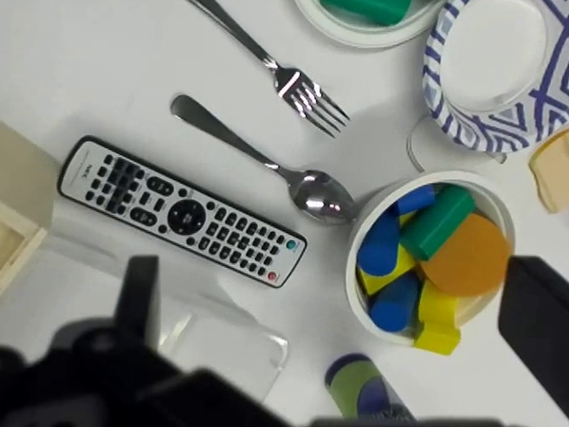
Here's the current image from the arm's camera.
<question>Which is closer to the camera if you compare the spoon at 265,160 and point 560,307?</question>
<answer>point 560,307</answer>
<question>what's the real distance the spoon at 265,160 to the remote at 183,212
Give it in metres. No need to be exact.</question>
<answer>0.08</answer>
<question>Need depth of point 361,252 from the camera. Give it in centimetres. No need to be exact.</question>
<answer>49</answer>
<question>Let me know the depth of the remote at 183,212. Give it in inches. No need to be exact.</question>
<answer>19</answer>
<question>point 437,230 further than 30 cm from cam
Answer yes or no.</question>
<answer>yes</answer>
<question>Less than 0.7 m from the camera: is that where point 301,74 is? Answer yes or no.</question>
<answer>yes</answer>
